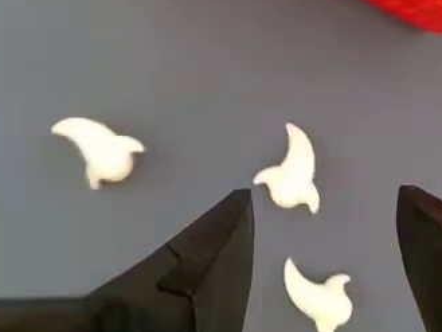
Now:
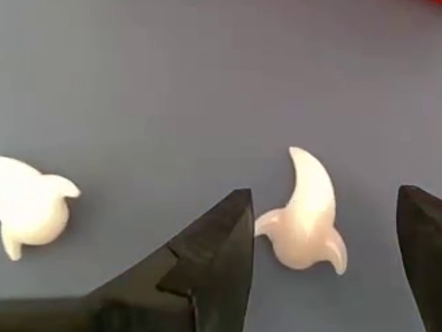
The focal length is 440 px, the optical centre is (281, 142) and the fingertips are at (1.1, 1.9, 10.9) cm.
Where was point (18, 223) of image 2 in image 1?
[98, 166]
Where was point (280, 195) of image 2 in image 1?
[276, 157]
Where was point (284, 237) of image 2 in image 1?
[278, 186]
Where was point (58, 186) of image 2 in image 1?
[128, 144]
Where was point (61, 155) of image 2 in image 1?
[126, 119]
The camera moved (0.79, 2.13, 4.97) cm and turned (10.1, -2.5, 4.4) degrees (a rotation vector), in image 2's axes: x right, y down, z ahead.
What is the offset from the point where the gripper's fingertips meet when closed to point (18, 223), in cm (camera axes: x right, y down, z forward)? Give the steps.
Match in image 1: (98, 166)
Lens distortion: small
Without the rotation = (98, 166) rotated by (-10.1, 2.5, -4.4) degrees = (121, 258)
Parallax in x = 121 - 18 = 103 px
Pixels from centre = 121 - 281 = -160 px
Depth = (focal length * move right - pixels from centre * move ahead) / parallax = (440 * 0.79 - (-160) * 4.97) / 103 = (347.6 - (-795.2)) / 103 = 1142.8 / 103 = 11.1 cm
Right of the camera = (x - centre x) * depth / focal length = (18 - 281) * 11.1 / 440 = -6.6 cm
Down from the camera = (y - centre y) * depth / focal length = (223 - 142) * 11.1 / 440 = 2.0 cm
Offset = (right, down, depth) - fingertips = (-6.6, 2.0, 11.1) - (1.1, 1.9, 10.9) = (-7.7, 0.1, 0.2) cm
Would the fingertips close on that exact spot? no
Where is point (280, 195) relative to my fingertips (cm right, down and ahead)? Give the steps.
Match in image 1: (276, 157)
Lens distortion: small
Without the rotation = (276, 157) rotated by (-10.1, 2.5, -4.4) degrees = (300, 236)
Parallax in y = 236 - 195 = 41 px
Pixels from centre = 236 - 142 = 94 px
Depth = (focal length * move down - pixels from centre * move ahead) / parallax = (440 * 2.13 - 94 * 4.97) / 41 = (937.2 - 467.18) / 41 = 470.02 / 41 = 11.5 cm
Right of the camera = (x - centre x) * depth / focal length = (280 - 281) * 11.5 / 440 = 0.0 cm
Down from the camera = (y - centre y) * depth / focal length = (195 - 142) * 11.5 / 440 = 1.4 cm
Offset = (right, down, depth) - fingertips = (0.0, 1.4, 11.5) - (1.1, 1.9, 10.9) = (-1.1, -0.5, 0.6) cm
Would the fingertips close on that exact spot? maybe
